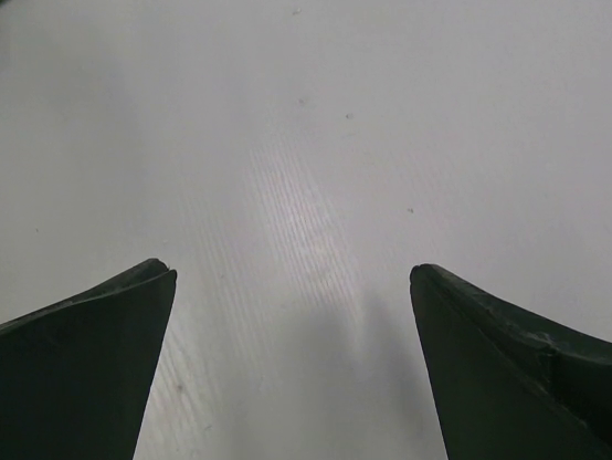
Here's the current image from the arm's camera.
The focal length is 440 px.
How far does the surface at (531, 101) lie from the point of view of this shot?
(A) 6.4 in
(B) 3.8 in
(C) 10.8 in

(C) 10.8 in

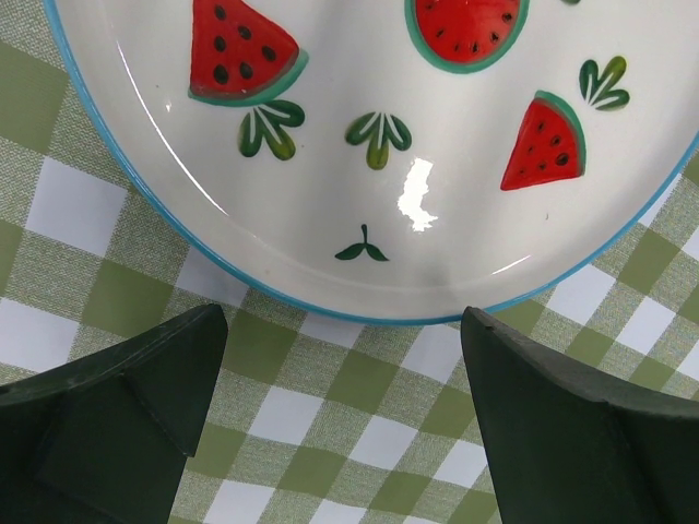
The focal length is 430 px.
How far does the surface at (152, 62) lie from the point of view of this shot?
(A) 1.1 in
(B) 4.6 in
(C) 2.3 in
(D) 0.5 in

(B) 4.6 in

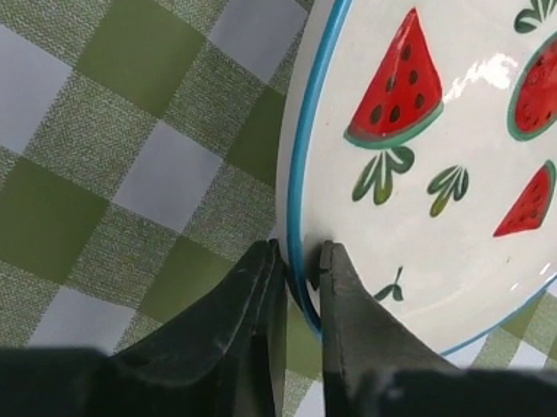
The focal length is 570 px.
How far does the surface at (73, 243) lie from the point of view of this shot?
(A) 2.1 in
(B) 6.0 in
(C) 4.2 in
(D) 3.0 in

(B) 6.0 in

